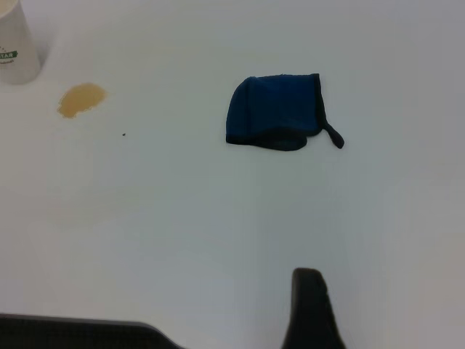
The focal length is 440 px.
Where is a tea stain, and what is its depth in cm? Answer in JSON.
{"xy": [83, 97], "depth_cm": 63.6}
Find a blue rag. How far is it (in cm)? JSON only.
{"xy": [277, 110], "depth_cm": 60.7}
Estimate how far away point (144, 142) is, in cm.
59.5
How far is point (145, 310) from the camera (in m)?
0.475
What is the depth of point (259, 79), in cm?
64.2
